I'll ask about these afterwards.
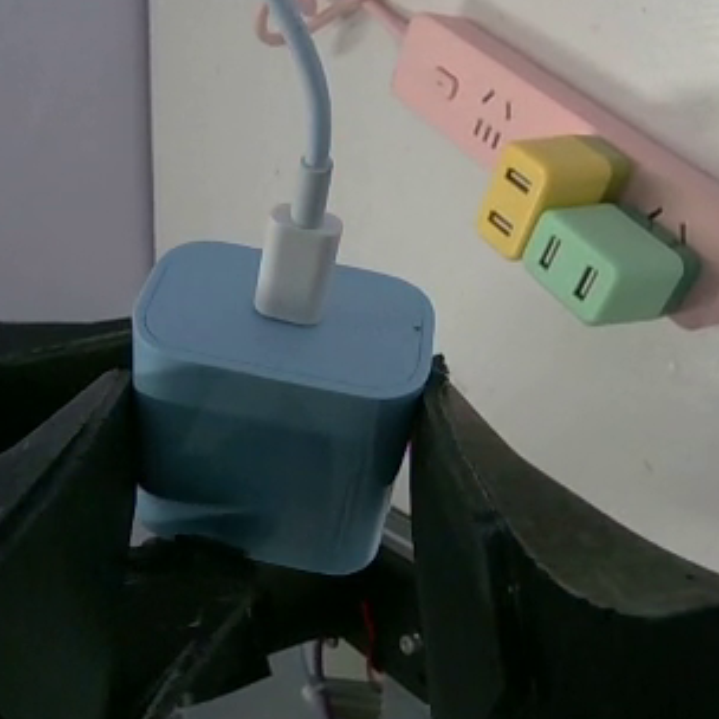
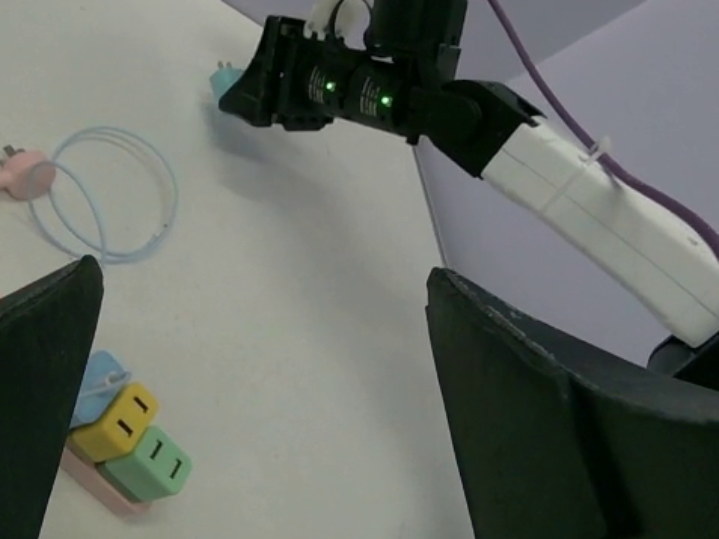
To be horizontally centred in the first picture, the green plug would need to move left.
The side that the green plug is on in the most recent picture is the left.
